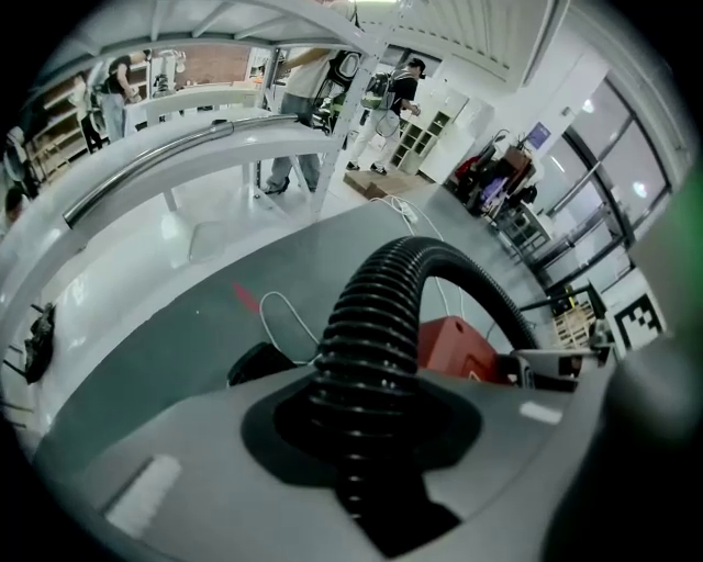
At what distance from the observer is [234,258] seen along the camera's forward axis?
62.6 cm

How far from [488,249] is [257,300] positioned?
7.569 feet

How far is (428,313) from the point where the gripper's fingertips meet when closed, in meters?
0.719

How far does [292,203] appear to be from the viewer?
1248mm

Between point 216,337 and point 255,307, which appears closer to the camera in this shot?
point 216,337

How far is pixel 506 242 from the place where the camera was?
260.3 cm

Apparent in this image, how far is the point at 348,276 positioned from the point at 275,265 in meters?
0.289

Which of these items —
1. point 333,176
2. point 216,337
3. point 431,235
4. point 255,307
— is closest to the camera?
point 216,337

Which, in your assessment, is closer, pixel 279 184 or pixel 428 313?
pixel 428 313

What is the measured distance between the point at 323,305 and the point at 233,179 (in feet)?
3.723

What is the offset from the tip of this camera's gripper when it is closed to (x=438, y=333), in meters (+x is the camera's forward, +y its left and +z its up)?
(0.016, -0.062, 0.007)

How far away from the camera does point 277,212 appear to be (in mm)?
863

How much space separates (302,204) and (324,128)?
9.092ft

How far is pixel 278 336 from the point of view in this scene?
0.451m

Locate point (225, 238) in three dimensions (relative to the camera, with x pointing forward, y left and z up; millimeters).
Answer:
(653, 615, 190)

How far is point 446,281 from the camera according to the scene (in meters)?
0.923

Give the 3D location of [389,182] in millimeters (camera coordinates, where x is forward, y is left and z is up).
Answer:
(1757, -403, 1132)

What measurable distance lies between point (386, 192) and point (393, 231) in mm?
801

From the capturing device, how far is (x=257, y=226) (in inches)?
29.86

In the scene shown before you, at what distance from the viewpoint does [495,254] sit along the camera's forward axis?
1.748 metres

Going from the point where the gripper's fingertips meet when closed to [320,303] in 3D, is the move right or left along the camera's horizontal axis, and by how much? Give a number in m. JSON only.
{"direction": "left", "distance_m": 0.130}

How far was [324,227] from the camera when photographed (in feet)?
2.515

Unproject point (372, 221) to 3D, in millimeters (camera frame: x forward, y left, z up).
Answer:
(950, -106, 345)

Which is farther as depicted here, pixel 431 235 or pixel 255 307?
pixel 431 235

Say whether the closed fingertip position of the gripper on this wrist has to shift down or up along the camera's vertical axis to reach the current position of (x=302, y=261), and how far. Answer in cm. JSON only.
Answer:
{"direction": "up", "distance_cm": 11.9}

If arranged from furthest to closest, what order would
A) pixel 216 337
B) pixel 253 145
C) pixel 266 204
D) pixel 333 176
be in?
pixel 333 176 > pixel 266 204 > pixel 216 337 > pixel 253 145

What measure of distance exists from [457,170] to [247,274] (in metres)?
3.420
